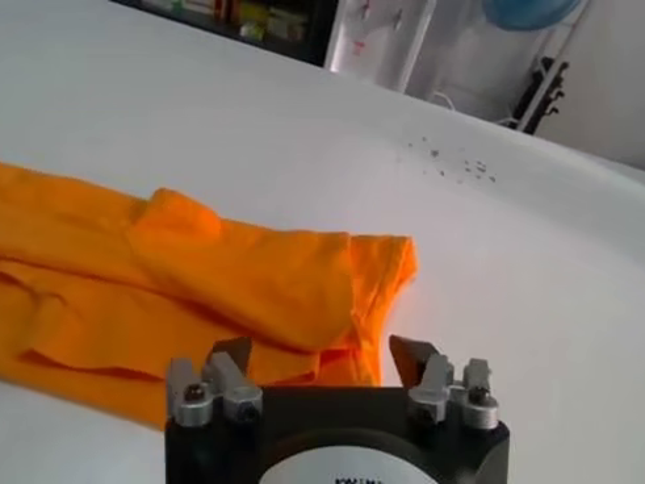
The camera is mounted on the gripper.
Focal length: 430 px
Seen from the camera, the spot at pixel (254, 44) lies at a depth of 63.3 inches.
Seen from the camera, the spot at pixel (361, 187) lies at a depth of 16.4 inches.
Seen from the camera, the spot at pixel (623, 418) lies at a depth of 11.3 inches.
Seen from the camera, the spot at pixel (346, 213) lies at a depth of 15.0 inches.
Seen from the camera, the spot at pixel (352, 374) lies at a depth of 10.7 inches.
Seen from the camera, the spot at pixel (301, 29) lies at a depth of 67.5 inches.
